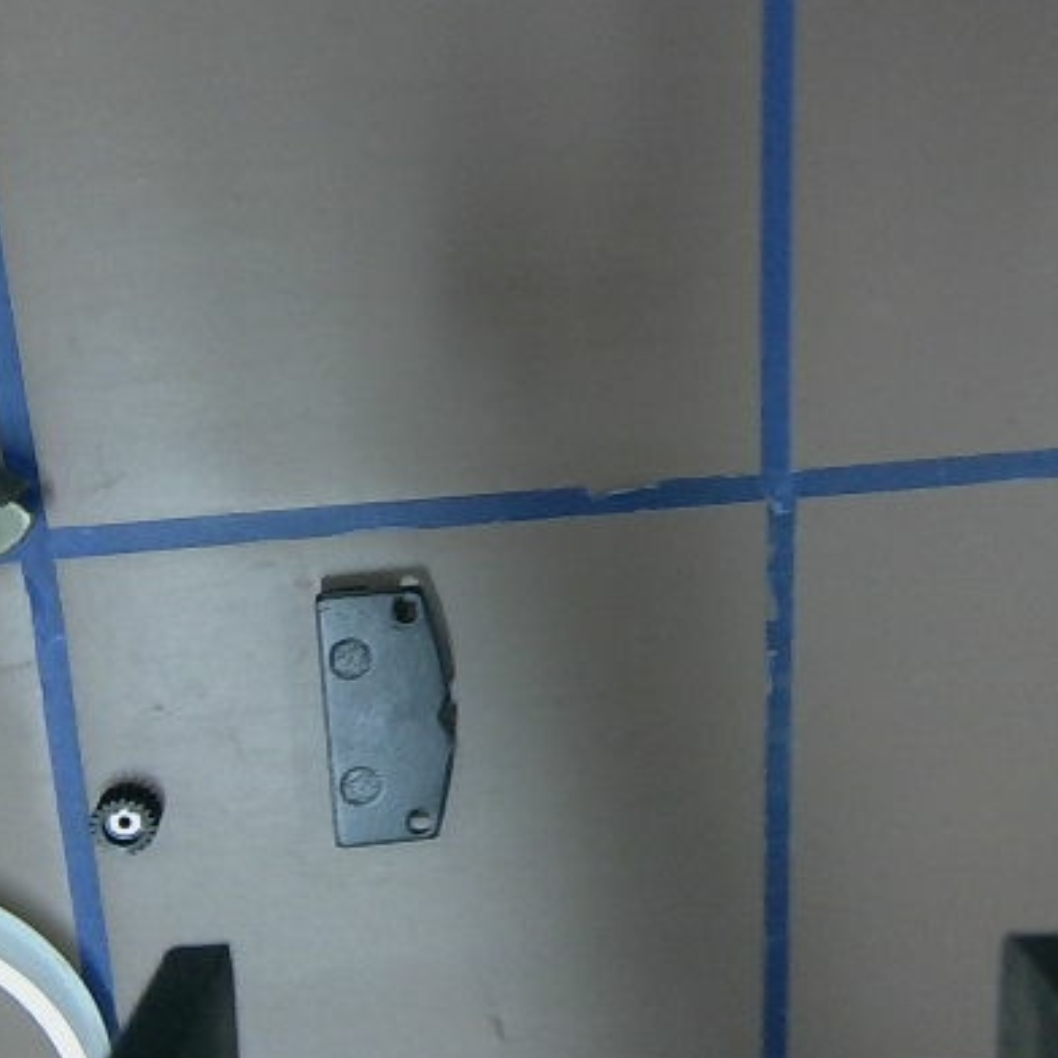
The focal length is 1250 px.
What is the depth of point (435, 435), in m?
0.41
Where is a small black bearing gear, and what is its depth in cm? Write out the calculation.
Pixel: (130, 808)
Edge pixels: (112, 846), (145, 781)
Apparent size = sqrt((145 - 112)^2 + (846 - 781)^2) = 73 px
True size ≈ 2.4 cm
Depth = focal length * true size / apparent size = 1250 * 2.4 / 73 = 41.1 cm
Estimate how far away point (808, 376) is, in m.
0.42
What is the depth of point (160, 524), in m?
0.41
